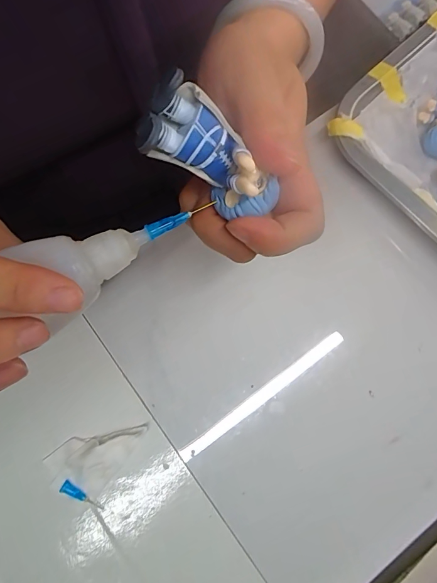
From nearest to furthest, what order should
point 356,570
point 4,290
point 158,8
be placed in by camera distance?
point 4,290 < point 158,8 < point 356,570

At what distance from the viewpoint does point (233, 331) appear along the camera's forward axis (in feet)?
0.89

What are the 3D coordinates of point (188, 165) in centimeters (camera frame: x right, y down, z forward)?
(-1.1, -4.7, 14.1)

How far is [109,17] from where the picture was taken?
6.34 inches

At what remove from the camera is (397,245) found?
267mm

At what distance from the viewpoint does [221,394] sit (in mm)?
260

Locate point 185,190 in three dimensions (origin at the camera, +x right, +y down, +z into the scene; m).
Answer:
(-0.015, -0.047, 0.174)

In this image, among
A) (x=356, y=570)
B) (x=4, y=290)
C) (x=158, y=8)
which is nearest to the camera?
(x=4, y=290)

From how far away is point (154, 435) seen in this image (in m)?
0.25

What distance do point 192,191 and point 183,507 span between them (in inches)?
16.63

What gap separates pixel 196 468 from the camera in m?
0.25

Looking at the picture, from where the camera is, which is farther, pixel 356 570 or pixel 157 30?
pixel 356 570

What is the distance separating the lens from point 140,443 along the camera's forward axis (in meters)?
0.24

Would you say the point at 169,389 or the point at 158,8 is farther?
the point at 169,389

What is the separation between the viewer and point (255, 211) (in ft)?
0.49

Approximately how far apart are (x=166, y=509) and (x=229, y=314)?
0.30 m

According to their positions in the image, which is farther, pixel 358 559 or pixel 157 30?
pixel 358 559

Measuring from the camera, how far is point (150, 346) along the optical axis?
0.866ft

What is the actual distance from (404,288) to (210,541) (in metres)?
0.38

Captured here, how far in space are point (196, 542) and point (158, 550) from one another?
0.05 m

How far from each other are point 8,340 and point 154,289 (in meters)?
0.15

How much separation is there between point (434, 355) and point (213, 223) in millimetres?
197

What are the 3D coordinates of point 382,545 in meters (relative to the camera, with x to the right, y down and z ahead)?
(0.100, 0.156, 0.230)
